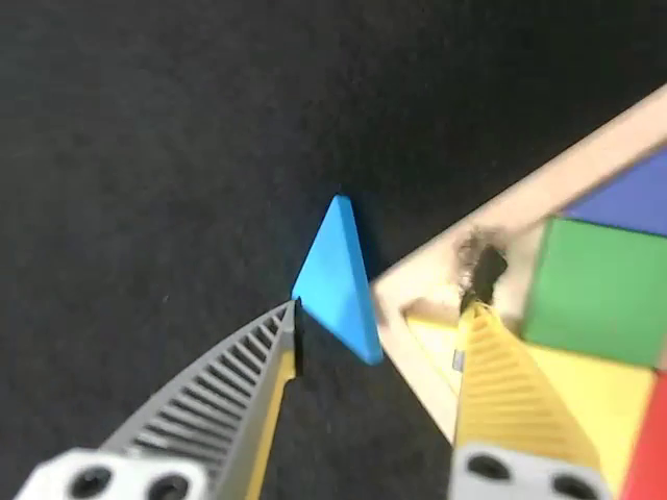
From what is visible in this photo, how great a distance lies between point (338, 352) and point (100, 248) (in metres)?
0.085

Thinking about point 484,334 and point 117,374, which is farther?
point 117,374

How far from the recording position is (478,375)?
0.322 ft

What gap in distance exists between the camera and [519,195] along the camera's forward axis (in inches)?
5.02

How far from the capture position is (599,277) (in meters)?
0.127

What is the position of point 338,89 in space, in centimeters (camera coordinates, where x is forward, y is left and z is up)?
(13.4, -0.4, 4.4)

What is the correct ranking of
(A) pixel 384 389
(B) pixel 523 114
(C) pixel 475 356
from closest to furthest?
(C) pixel 475 356
(B) pixel 523 114
(A) pixel 384 389

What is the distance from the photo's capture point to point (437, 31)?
0.126 metres

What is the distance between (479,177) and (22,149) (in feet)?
0.474

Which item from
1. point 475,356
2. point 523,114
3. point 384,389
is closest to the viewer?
point 475,356

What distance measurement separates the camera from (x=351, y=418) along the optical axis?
0.151 m

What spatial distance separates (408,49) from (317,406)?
0.362 ft

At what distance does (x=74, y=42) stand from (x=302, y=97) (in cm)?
7.4

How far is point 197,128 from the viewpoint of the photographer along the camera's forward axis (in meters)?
0.143

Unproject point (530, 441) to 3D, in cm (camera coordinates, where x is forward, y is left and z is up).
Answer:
(8.2, -3.6, -3.4)

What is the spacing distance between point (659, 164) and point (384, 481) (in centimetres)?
12.1

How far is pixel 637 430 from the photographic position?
0.438ft

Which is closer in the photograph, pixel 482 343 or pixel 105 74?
pixel 482 343

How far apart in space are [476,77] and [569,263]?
5.5cm

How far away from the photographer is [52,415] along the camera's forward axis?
173 millimetres

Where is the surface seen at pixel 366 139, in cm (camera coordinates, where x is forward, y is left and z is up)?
(13.5, -1.3, 3.0)

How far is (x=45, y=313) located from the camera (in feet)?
0.543

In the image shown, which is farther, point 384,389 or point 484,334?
point 384,389
